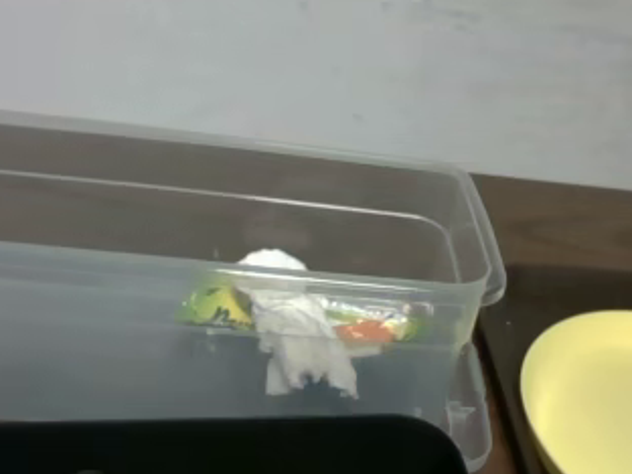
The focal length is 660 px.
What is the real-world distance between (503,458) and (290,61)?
15.01 inches

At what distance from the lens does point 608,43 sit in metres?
0.55

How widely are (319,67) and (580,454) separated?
384 mm

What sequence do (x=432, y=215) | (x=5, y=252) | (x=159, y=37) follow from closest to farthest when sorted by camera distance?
1. (x=5, y=252)
2. (x=432, y=215)
3. (x=159, y=37)

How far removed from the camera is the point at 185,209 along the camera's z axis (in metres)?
0.38

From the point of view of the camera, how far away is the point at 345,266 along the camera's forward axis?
0.39 meters

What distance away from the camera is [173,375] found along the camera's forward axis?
28.0 cm

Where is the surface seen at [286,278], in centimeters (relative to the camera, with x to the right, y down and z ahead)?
(-1.0, 1.6, 24.8)

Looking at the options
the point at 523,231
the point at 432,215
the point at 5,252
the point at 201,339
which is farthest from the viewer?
the point at 523,231

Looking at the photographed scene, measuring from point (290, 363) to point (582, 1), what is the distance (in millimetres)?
424

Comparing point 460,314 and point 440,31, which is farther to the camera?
point 440,31

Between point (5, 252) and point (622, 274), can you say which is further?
point (622, 274)

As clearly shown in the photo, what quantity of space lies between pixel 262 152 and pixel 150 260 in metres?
0.13

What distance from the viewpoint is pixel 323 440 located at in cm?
26.8

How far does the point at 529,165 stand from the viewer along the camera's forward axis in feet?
1.97

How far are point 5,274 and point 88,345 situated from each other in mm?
42

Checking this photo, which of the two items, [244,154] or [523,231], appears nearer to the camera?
[244,154]

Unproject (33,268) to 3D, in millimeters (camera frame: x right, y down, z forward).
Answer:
(-100, 12, 248)

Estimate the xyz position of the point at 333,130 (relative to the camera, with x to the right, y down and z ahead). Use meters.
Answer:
(0.017, -0.094, 0.594)

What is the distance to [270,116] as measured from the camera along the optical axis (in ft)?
1.94

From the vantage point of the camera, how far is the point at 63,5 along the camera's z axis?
1.820 feet

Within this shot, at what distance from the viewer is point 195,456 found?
0.27 metres

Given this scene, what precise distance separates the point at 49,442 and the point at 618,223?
472mm
